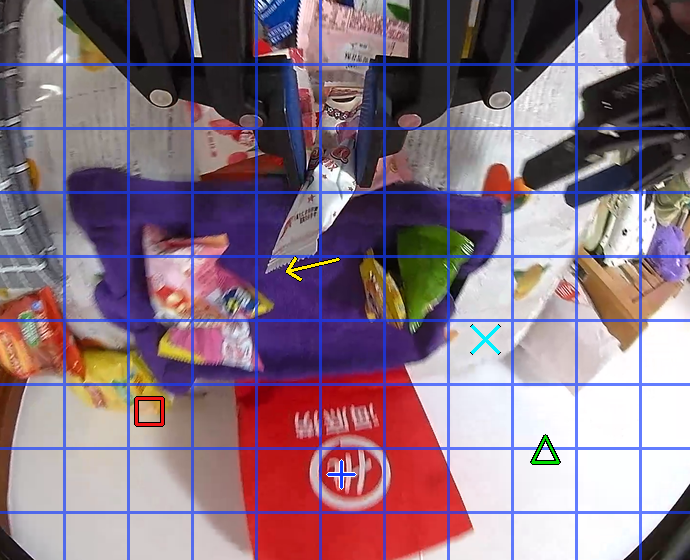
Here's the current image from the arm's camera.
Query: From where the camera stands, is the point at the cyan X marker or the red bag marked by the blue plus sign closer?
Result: the red bag marked by the blue plus sign
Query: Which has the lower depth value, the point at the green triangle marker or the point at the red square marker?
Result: the point at the red square marker
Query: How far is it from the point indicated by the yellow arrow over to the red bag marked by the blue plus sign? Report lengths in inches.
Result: 8.5 inches
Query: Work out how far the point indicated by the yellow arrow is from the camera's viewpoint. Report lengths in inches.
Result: 10.3 inches
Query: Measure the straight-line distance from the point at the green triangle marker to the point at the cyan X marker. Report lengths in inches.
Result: 10.9 inches
